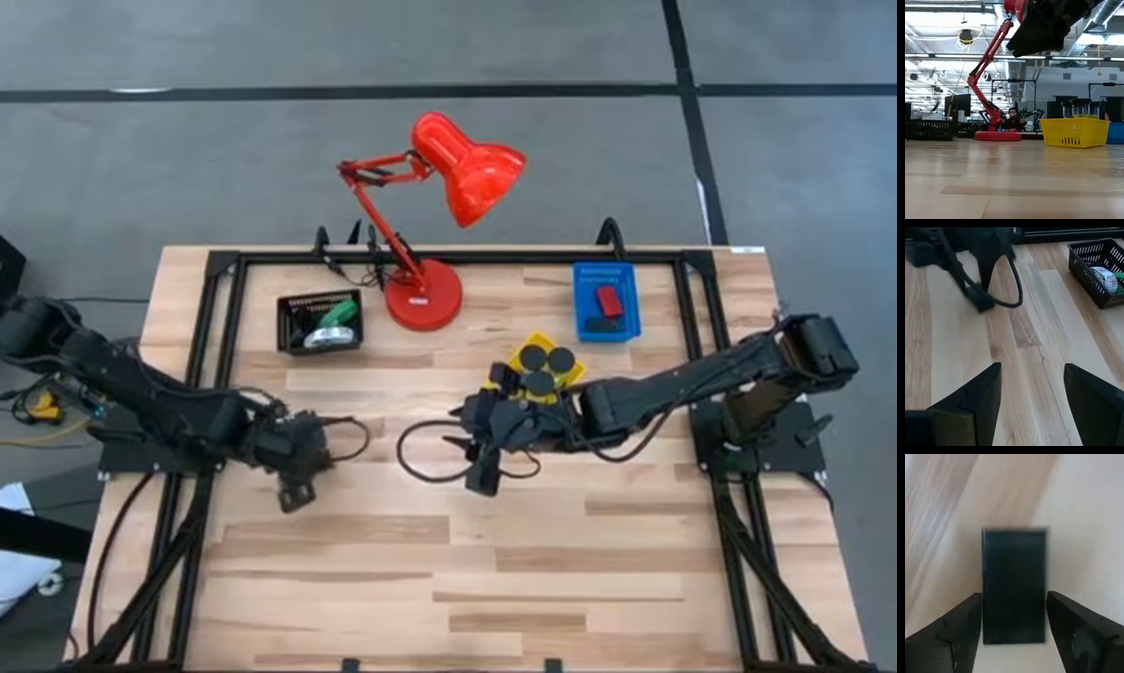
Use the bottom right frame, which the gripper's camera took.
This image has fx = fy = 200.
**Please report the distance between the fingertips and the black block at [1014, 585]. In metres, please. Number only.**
0.011

